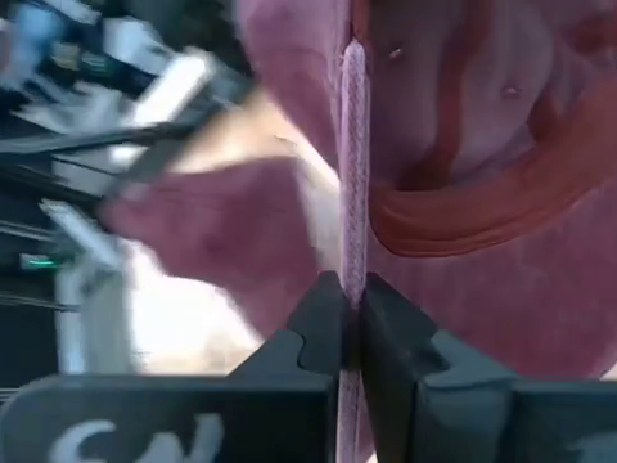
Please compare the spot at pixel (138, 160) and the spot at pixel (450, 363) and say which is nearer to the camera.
the spot at pixel (450, 363)
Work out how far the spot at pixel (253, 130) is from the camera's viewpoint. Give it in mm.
608 millimeters
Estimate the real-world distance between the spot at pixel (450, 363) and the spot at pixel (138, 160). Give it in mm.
736 millimeters
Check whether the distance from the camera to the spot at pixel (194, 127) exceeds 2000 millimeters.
no
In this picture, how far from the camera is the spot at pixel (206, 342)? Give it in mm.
536 millimeters
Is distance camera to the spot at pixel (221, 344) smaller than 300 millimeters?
no
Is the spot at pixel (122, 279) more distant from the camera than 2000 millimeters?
no
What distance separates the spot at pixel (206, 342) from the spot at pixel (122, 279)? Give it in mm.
259 millimeters
